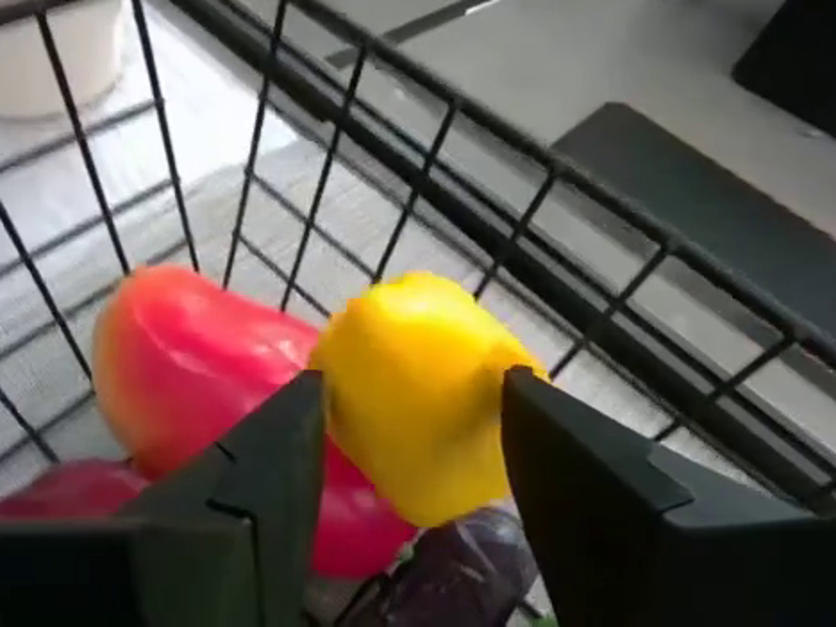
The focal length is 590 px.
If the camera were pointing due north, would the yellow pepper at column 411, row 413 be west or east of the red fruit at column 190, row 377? east
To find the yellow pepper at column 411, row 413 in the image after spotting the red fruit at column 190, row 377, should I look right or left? right
